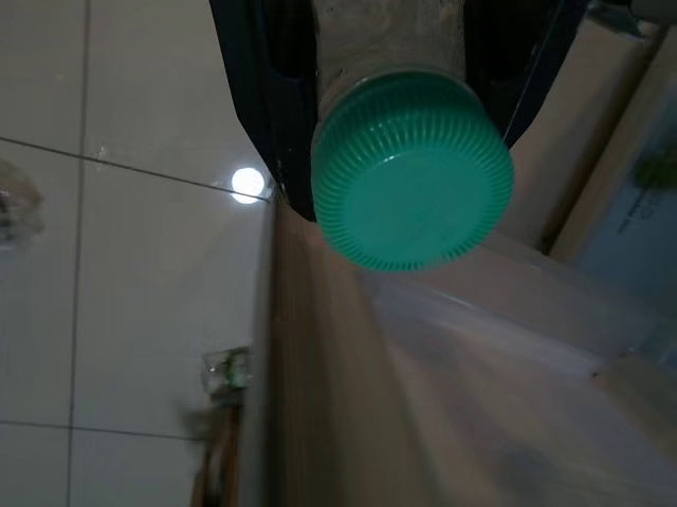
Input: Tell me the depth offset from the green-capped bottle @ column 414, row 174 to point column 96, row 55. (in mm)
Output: 576 mm.
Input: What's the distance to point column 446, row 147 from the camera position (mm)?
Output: 60 mm.
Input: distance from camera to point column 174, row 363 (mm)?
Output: 844 mm.
